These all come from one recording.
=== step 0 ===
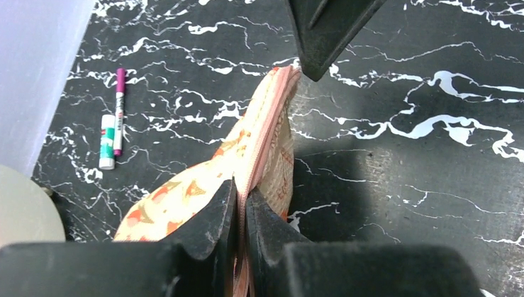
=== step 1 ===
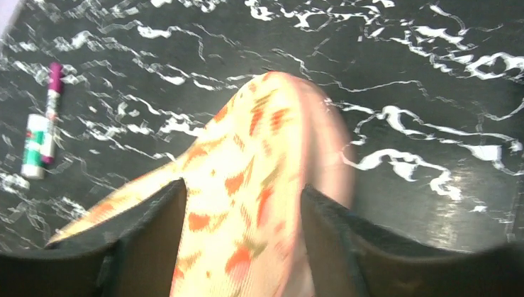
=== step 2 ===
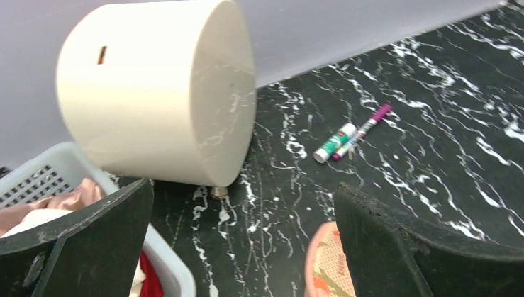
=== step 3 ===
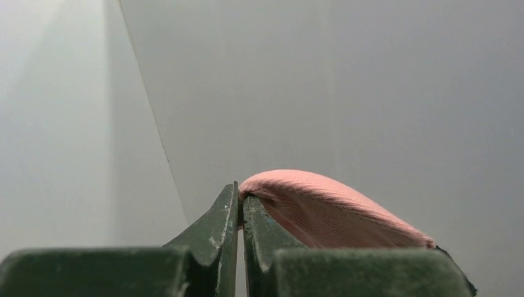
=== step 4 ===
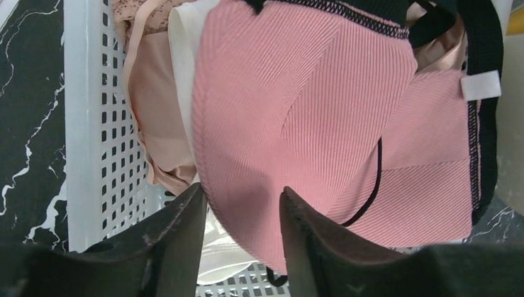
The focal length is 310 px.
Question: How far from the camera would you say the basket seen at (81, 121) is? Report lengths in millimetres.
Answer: 147 millimeters

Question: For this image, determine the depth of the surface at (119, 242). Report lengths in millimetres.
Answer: 74 millimeters

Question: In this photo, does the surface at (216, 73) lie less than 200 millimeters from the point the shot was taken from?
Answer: yes

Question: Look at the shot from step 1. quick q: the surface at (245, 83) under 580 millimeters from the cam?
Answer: yes

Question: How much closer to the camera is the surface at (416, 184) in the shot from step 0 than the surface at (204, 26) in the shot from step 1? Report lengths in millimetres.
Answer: 104 millimeters

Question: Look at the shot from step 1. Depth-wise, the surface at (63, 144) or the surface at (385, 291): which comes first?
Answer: the surface at (385, 291)

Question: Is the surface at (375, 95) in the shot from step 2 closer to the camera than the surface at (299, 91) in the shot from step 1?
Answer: no

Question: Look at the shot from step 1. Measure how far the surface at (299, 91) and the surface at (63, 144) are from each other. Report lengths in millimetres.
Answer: 335 millimeters

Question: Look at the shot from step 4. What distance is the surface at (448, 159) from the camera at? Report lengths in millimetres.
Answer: 222 millimeters

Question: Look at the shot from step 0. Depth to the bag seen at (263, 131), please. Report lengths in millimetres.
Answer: 146 millimeters

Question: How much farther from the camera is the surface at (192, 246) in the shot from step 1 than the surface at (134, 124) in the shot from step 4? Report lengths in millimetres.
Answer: 49 millimeters

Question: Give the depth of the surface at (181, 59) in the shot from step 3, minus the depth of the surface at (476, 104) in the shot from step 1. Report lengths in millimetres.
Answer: 345 millimeters

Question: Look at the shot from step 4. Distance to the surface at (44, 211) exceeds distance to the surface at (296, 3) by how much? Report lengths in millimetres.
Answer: 106 millimeters

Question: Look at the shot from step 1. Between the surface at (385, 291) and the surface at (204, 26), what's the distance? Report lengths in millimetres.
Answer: 364 millimeters

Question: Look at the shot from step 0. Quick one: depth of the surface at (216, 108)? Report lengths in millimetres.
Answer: 374 millimeters

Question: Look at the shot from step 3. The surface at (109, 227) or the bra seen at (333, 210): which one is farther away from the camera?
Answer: the surface at (109, 227)

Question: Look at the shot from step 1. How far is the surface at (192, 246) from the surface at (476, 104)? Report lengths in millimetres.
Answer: 262 millimeters

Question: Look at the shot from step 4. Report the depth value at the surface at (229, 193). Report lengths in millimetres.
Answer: 141 millimeters

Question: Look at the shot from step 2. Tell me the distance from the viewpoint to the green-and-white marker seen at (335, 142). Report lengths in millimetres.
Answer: 475 millimeters

